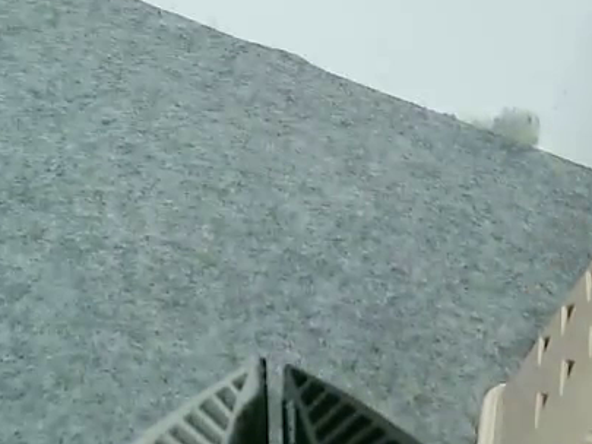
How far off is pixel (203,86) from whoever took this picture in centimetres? Approximately 38.3 cm
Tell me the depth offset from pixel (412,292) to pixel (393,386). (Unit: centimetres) Approximately -4.2 cm
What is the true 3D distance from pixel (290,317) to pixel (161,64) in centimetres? Approximately 19.0 cm
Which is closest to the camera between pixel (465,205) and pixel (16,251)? Pixel (16,251)
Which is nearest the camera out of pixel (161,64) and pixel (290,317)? Pixel (290,317)
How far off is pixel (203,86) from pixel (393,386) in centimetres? Approximately 21.0 cm
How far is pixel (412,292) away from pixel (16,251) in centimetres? Approximately 16.6 cm
